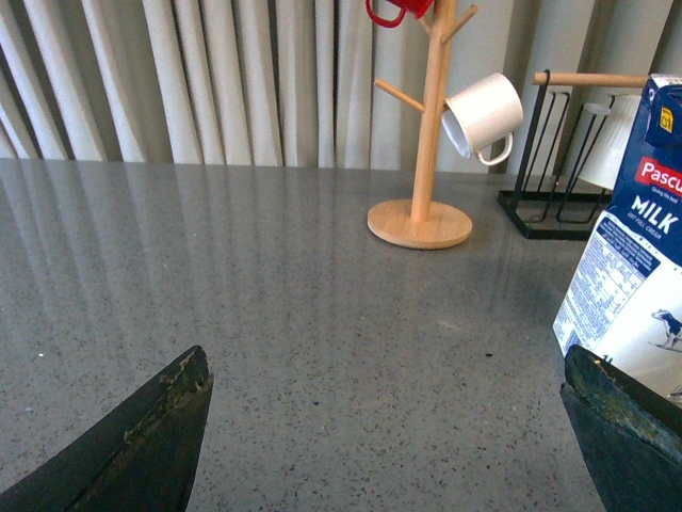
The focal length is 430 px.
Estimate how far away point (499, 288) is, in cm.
41.5
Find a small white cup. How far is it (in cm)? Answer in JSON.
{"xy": [482, 116], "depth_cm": 43.6}
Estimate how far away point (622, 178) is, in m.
0.282
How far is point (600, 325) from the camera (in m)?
0.282
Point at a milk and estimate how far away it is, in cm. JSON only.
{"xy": [638, 268], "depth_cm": 25.6}
